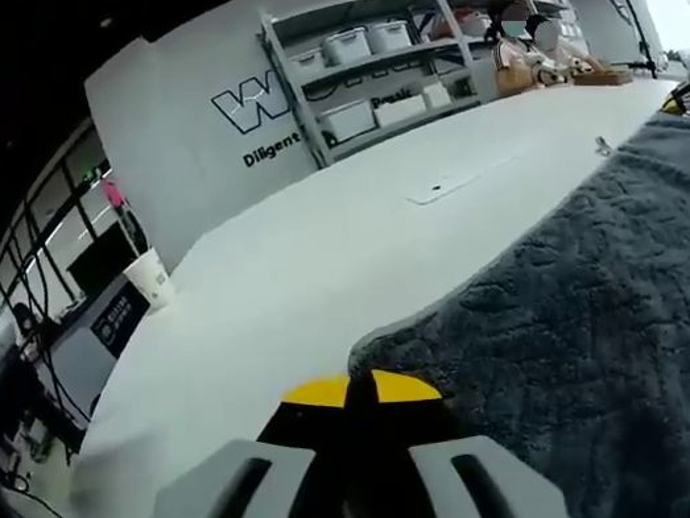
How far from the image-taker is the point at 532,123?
0.39m

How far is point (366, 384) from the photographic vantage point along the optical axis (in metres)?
0.10

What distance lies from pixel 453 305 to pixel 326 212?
0.29 m

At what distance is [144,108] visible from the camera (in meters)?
1.72

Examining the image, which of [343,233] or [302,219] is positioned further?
[302,219]

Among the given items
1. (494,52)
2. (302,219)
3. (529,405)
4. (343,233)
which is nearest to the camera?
(529,405)

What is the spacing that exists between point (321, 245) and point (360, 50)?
6.484ft

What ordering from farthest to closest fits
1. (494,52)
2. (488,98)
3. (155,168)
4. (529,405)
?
(155,168) > (488,98) > (494,52) > (529,405)

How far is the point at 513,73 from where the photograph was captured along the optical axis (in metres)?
0.99

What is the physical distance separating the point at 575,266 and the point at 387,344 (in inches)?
4.25

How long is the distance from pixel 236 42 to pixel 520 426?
2.85 meters

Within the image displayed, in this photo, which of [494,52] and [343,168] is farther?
[494,52]

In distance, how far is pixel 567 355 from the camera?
0.254 feet

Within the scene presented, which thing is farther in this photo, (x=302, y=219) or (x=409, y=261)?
(x=302, y=219)

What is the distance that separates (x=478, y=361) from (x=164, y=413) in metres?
0.21

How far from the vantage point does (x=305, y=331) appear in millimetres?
180

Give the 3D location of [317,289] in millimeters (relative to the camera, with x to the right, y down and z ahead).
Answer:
(-22, 24, 221)

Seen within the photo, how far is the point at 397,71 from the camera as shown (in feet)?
7.50

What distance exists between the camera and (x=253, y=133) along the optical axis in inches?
86.12

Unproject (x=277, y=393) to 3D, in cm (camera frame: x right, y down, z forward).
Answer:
(-3.8, 7.5, 14.0)

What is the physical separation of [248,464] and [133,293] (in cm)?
248.7

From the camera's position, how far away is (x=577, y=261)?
0.361 feet

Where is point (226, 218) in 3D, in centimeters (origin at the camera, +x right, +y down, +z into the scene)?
(-106.8, -35.9, 232.7)
